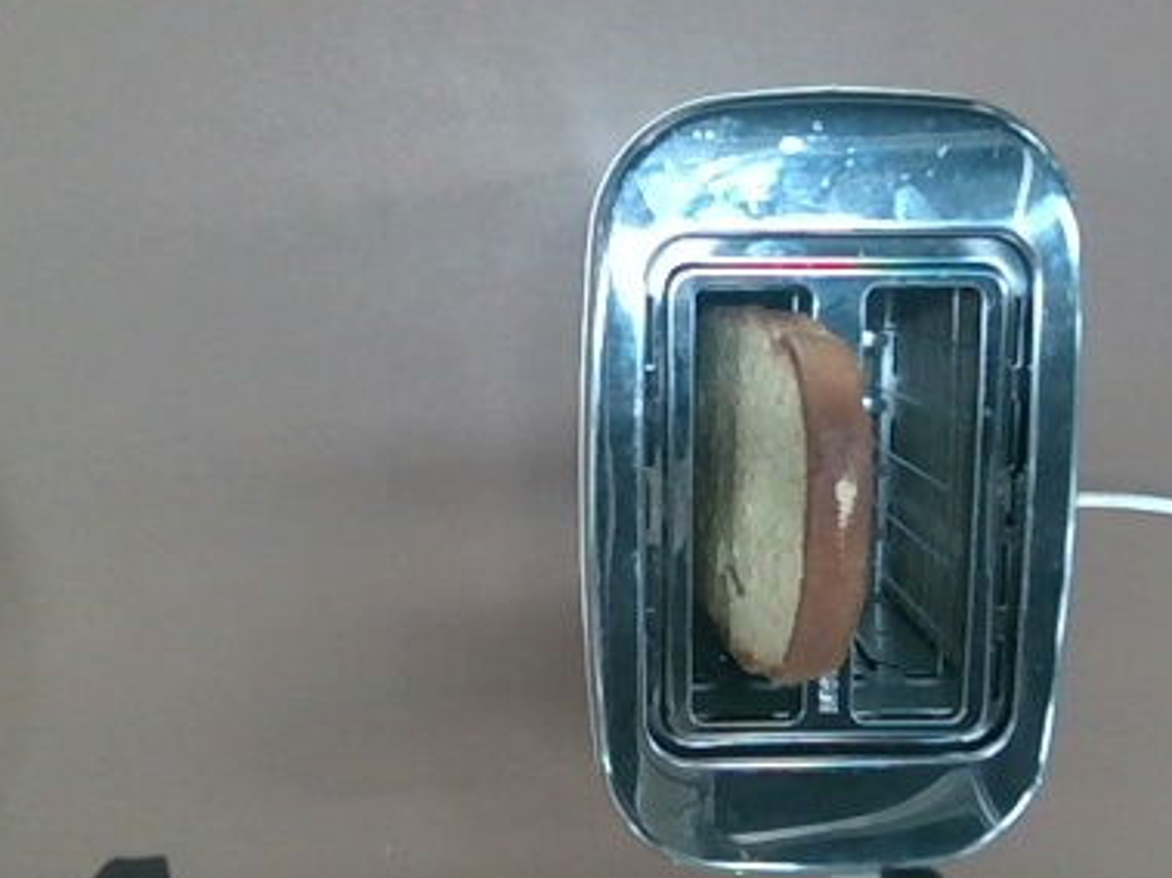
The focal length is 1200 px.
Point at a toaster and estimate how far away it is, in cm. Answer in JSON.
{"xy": [907, 221], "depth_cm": 35.7}
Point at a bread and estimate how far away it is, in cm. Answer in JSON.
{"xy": [783, 446], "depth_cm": 33.3}
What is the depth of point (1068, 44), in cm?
52.7
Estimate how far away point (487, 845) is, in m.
0.579
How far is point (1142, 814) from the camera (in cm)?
58.3
